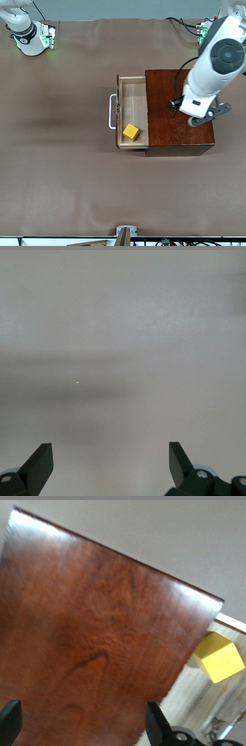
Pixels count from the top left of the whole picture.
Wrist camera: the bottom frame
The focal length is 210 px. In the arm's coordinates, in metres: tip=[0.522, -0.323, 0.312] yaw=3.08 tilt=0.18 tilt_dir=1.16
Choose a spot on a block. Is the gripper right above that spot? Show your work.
Block: pixel (219, 657)
Going straight down, the gripper lands at: (93, 659)
Error right in the picture ≈ 0.175 m
Error up in the picture ≈ -0.012 m
Picture right, in the arm's axes = (cos(yaw), sin(yaw)) = (cos(3.08), sin(3.08)) = (-0.998, 0.062)
Picture up, in the arm's axes = (-sin(yaw), cos(yaw)) = (-0.062, -0.998)
Move = error right × picture right + error up × picture up = 0.175 × (-0.998, 0.062) + (-0.012) × (-0.062, -0.998) = (-0.174, 0.023) m
Target = tip + move = (0.522, -0.323) + (-0.174, 0.023) = (0.348, -0.300) m
Length of the move = √((-0.174)² + 0.023²) = 0.176 m
Lined up (within 0.02 m)? 0.176 ≥ 0.02, so no
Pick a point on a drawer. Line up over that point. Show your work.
Drawer: pixel (203, 695)
Going straight down, the gripper lands at: (93, 659)
Error right in the picture ≈ 0.186 m
Error up in the picture ≈ -0.106 m
Picture right, in the arm's axes = (cos(yaw), sin(yaw)) = (cos(3.08), sin(3.08)) = (-0.998, 0.062)
Picture up, in the arm's axes = (-sin(yaw), cos(yaw)) = (-0.062, -0.998)
Move = error right × picture right + error up × picture up = 0.186 × (-0.998, 0.062) + (-0.106) × (-0.062, -0.998) = (-0.179, 0.117) m
Target = tip + move = (0.522, -0.323) + (-0.179, 0.117) = (0.343, -0.206) m
Length of the move = √((-0.179)² + 0.117²) = 0.214 m
Lined up before moving (within 0.02 m)? 0.214 ≥ 0.02, so no
